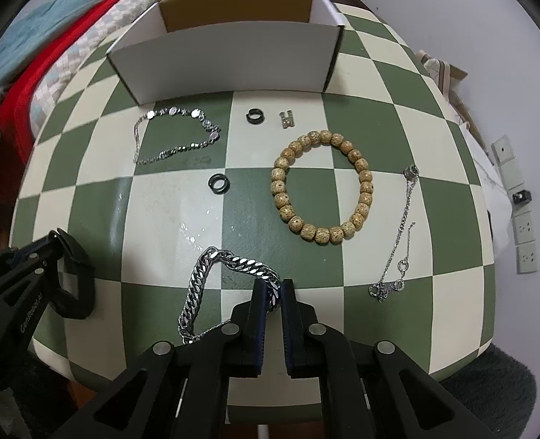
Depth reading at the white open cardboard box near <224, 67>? 0.144 m
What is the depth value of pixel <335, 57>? 0.128 m
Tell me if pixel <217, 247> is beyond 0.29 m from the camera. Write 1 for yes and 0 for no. 0
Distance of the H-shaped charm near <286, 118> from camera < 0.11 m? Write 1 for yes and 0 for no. 0
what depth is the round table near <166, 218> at 0.136 m
